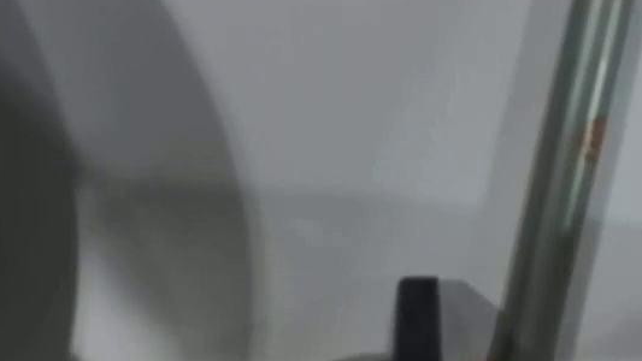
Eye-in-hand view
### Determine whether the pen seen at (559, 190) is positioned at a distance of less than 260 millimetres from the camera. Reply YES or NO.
YES.

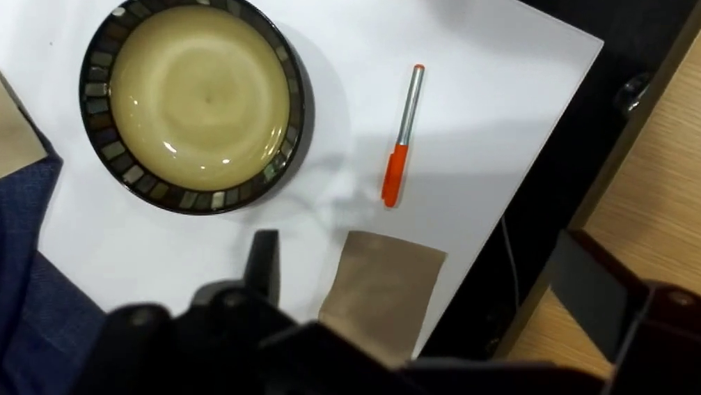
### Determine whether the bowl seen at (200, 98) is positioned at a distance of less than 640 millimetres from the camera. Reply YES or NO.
YES.

